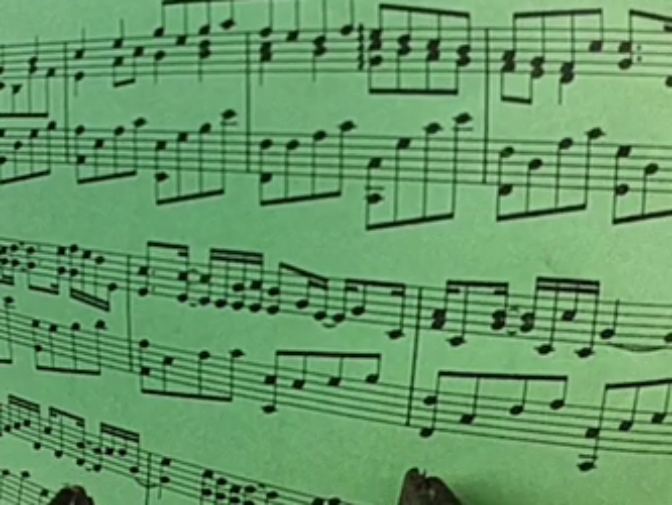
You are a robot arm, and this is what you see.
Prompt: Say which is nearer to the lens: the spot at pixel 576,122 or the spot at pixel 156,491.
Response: The spot at pixel 576,122.

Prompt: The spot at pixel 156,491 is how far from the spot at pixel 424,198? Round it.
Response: Approx. 3 in.

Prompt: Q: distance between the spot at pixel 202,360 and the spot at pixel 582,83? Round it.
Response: Approx. 3 in.

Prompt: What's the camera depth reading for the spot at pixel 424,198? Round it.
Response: Approx. 4 in.

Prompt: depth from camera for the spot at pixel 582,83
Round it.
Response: Approx. 4 in.

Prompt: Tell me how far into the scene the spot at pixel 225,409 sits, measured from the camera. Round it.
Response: Approx. 5 in.

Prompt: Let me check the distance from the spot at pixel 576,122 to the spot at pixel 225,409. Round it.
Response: Approx. 3 in.

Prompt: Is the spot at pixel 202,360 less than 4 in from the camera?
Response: No.

